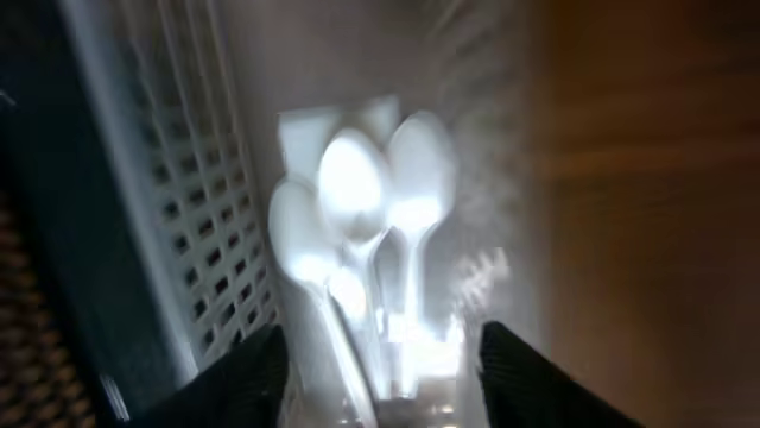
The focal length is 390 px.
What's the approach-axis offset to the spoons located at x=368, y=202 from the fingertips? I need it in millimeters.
120 millimeters
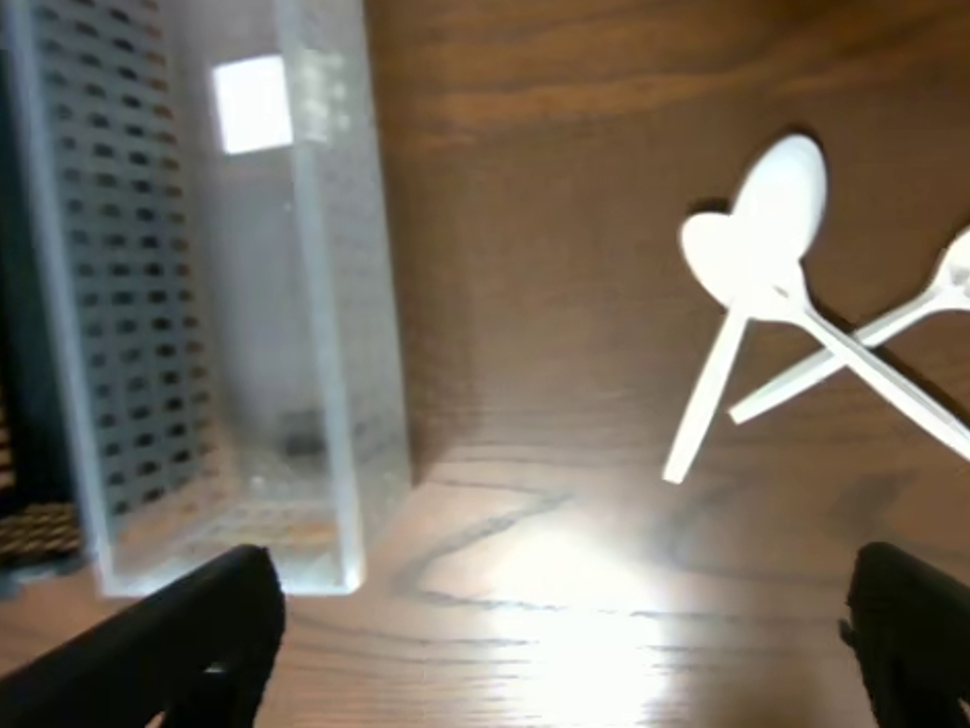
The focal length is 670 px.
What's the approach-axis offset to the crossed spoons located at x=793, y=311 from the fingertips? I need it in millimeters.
220 millimeters
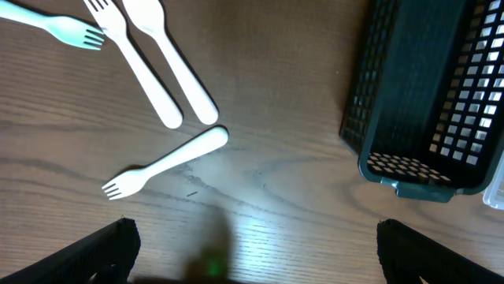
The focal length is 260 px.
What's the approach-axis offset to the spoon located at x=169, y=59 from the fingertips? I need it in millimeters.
210 millimeters
